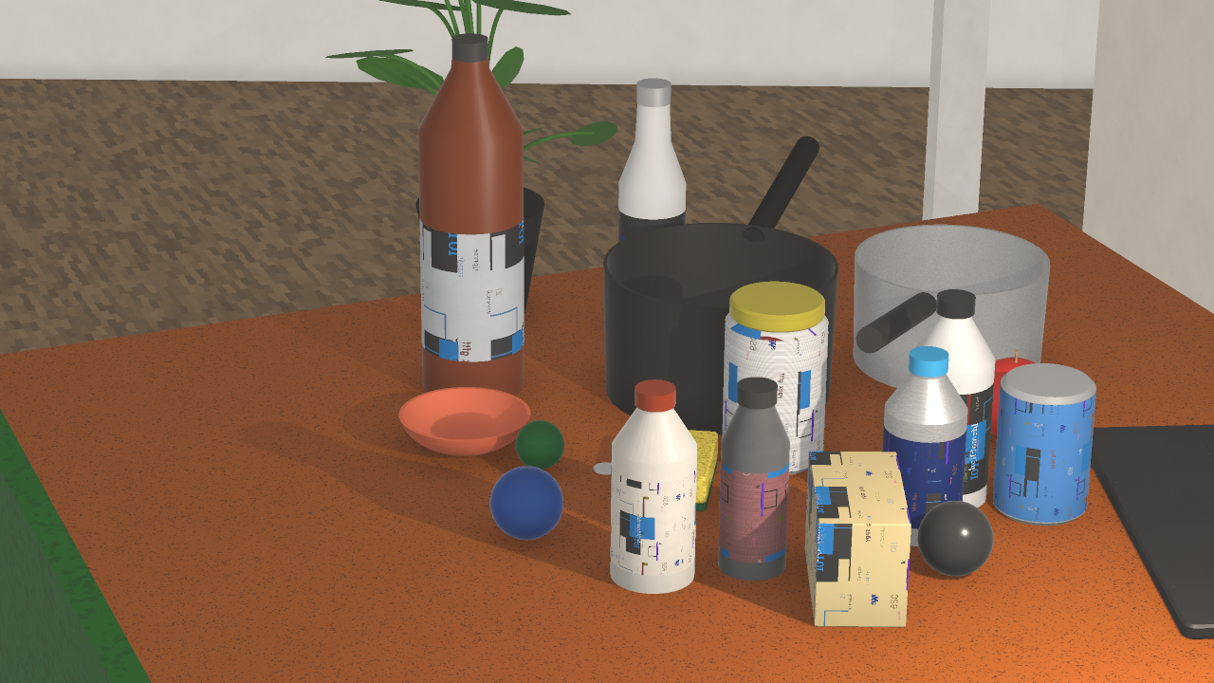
Determine whether the ball at (955, 538) is positioned at a distance of less than 4 feet from the camera. Return a boolean. false
How far is point (902, 290) away from point (1179, 618) in feet? roughly 1.5 feet
From where this photo was taken, how far away is the jar at (781, 353) in feet? roughly 7.6 feet
Please give distance of the jar at (781, 353) from the bottle at (927, 434). In feet, please. roughly 0.5 feet
Does point (420, 91) lie farther from the camera than point (1089, 359)? Return a boolean. true
How far into the scene is the bottle at (927, 434), counting from the camera in feet? roughly 7.3 feet
Camera distance of point (222, 548) in feet? roughly 7.4 feet
distance camera point (1179, 618)
In feet, please. roughly 7.0 feet
